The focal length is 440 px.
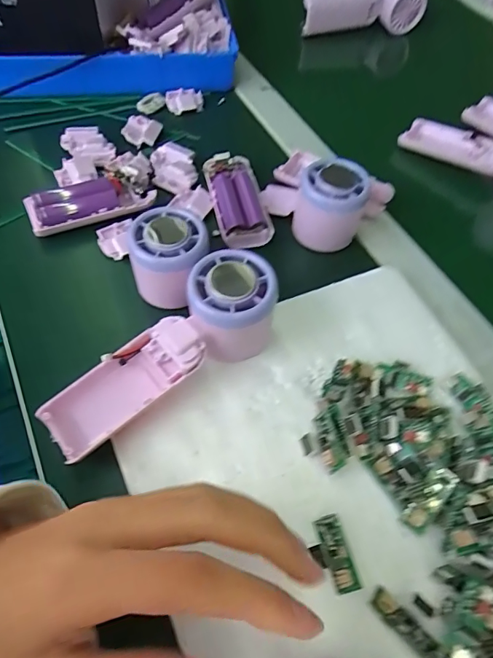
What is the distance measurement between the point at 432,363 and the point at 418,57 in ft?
1.967

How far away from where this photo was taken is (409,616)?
22.2cm

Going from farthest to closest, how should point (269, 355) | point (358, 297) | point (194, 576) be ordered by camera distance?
point (358, 297) > point (269, 355) > point (194, 576)

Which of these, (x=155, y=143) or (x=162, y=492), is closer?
(x=162, y=492)

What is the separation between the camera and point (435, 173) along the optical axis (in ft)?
1.606

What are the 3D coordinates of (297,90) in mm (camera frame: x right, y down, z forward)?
(72, -338, 648)

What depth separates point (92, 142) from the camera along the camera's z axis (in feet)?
1.410

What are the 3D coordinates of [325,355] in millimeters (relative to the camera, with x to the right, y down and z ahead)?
(56, 19, 312)

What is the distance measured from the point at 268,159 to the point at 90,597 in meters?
0.436

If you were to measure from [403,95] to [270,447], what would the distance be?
2.077 feet

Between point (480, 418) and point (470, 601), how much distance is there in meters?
0.108

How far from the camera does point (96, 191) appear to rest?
1.244 feet

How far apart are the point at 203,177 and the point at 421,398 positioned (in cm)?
27.0

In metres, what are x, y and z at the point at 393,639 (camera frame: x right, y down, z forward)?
(0.075, 0.158, 0.219)

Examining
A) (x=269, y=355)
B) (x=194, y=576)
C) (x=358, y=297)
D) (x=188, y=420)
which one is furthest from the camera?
(x=358, y=297)

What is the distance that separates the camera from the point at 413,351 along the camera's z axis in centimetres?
32.1

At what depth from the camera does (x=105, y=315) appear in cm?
42.0

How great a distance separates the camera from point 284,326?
0.319 metres

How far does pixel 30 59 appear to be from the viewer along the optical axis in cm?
44.2

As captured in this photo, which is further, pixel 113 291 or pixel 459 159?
pixel 459 159

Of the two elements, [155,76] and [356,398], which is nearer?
[356,398]

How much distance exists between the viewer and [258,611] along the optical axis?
0.148 metres

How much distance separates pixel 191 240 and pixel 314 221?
113mm
